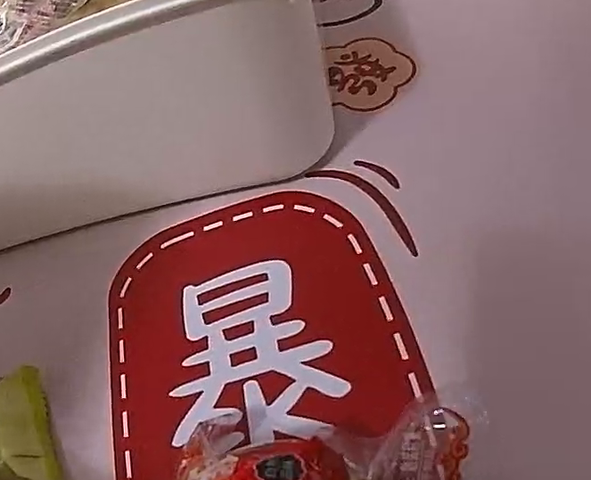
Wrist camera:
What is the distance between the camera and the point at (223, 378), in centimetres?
15.9 centimetres
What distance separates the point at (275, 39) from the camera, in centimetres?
14.9 centimetres
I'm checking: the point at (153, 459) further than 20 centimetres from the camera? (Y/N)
N
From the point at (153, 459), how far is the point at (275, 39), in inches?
5.0 inches
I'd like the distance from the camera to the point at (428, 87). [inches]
8.7 inches
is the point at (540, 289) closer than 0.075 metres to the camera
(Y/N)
N
